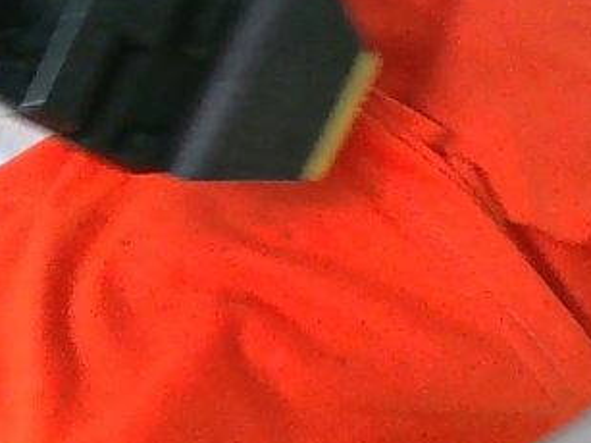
Not the pixel distance, the real one: how far is the spot at 79,442 from the spot at 405,43? A rough figure will do. Answer: 172 millimeters
how far away is the spot at 25,6 from the spot at 49,128
A rough figure will do. Answer: 29 millimeters
Checking: how far is the spot at 405,43 from my camera right now? A rough figure will do. Answer: 270 millimeters
